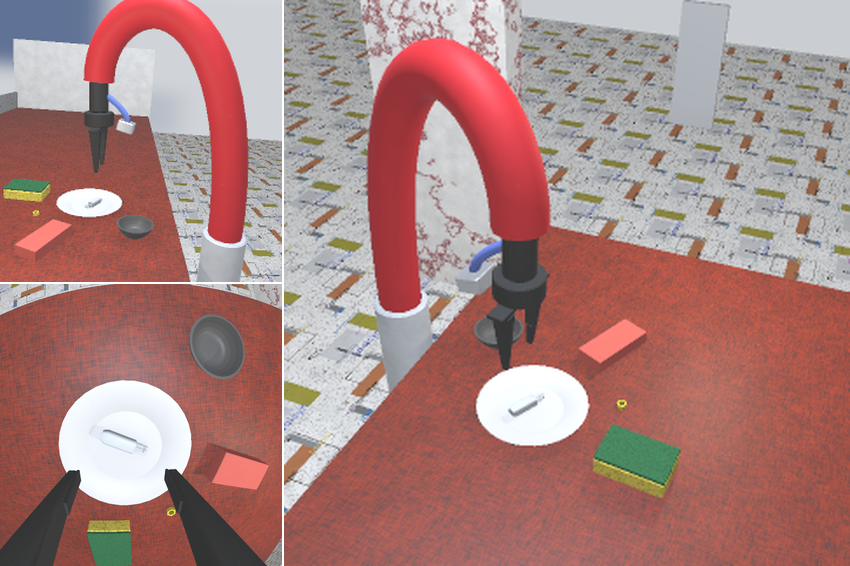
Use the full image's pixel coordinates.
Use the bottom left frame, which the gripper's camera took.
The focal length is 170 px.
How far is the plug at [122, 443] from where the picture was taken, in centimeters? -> roughly 18.8 centimeters
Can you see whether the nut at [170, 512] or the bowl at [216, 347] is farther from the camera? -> the nut
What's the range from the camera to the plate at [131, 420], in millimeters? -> roughly 198 millimeters
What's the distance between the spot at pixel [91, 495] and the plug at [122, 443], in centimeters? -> roughly 8.5 centimeters
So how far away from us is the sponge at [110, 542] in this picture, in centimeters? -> roughly 20.8 centimeters
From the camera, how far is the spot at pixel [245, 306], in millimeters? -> roughly 183 millimeters
